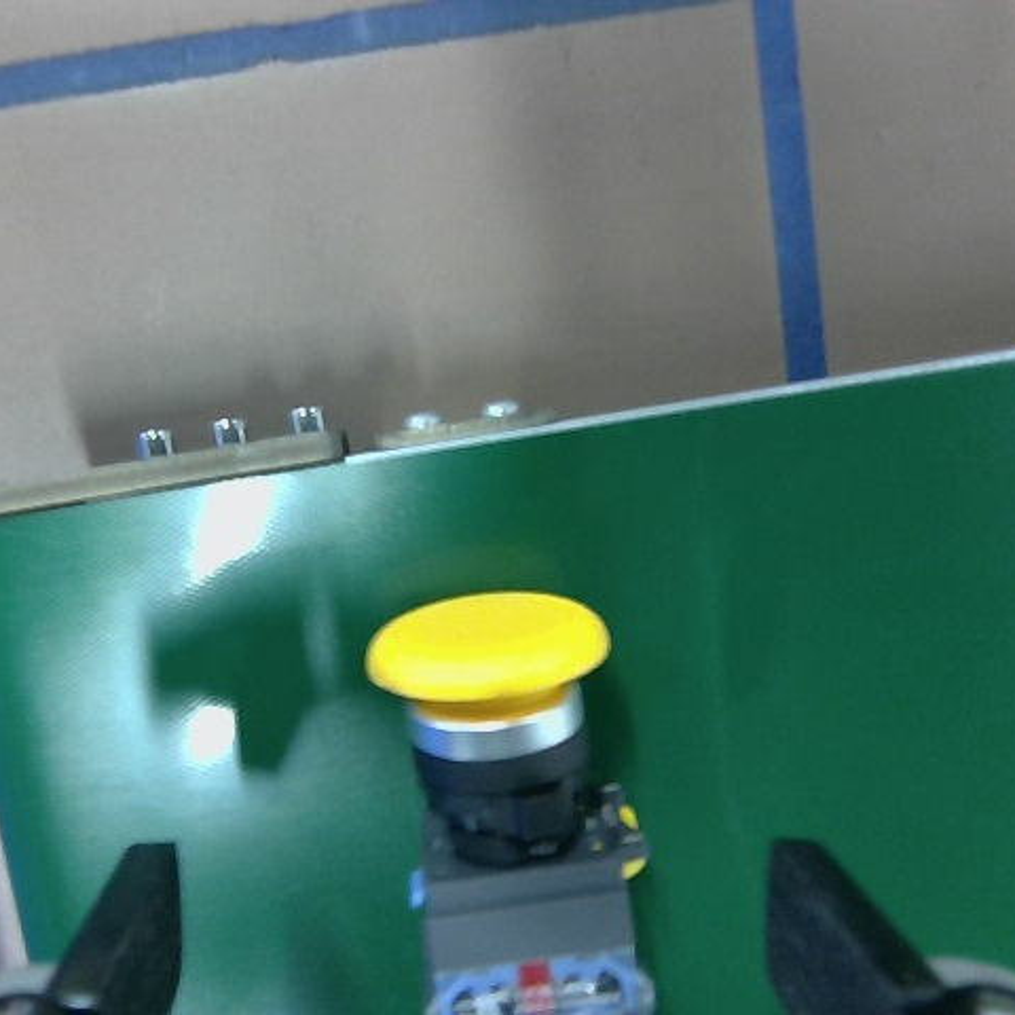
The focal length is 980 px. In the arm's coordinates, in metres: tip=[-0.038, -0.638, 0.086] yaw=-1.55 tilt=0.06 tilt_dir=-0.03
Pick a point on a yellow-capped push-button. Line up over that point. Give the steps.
Yellow-capped push-button: at (508, 650)
Spot straight below the gripper: (479, 838)
Error right in the image ≈ 0.005 m
Error up in the image ≈ 0.033 m
Image right, in the arm's axes = (cos(yaw), sin(yaw)) = (cos(-1.55), sin(-1.55)) = (0.021, -1.000)
Image up, in the arm's axes = (-sin(yaw), cos(yaw)) = (1.000, 0.021)
Move = error right × image right + error up × image up = 0.005 × (0.021, -1.000) + 0.033 × (1.000, 0.021) = (0.033, -0.004) m
New position = tip + move = (-0.038, -0.638) + (0.033, -0.004) = (-0.005, -0.642) m
Distance to move = √(0.033² + (-0.004)²) = 0.033 m
Lined up before the move (within 0.02 m)? 0.033 ≥ 0.02, so no
